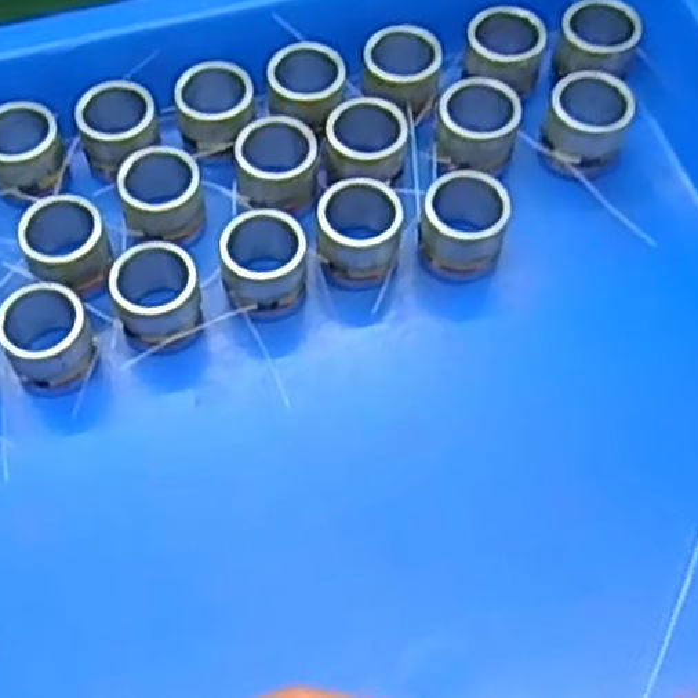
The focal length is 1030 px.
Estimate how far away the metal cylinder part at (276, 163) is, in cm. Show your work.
Edge pixels: (276, 115), (276, 208)
Actual size: about 2.9 cm
Apparent size = 208 - 115 = 93 px
Distance from the camera = focal length * actual size / apparent size = 1030 * 2.9 / 93 = 32.1 cm
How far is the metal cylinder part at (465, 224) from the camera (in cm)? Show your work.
Edge pixels: (465, 169), (465, 279)
Actual size: about 3.3 cm
Apparent size = 279 - 169 = 110 px
Distance from the camera = focal length * actual size / apparent size = 1030 * 3.3 / 110 = 30.9 cm
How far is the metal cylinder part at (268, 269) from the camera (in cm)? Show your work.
Edge pixels: (262, 208), (262, 316)
Actual size: about 3.2 cm
Apparent size = 316 - 208 = 108 px
Distance from the camera = focal length * actual size / apparent size = 1030 * 3.2 / 108 = 30.5 cm
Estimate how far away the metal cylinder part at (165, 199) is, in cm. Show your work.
Edge pixels: (160, 145), (160, 239)
Actual size: about 2.9 cm
Apparent size = 239 - 145 = 94 px
Distance from the camera = focal length * actual size / apparent size = 1030 * 2.9 / 94 = 31.8 cm
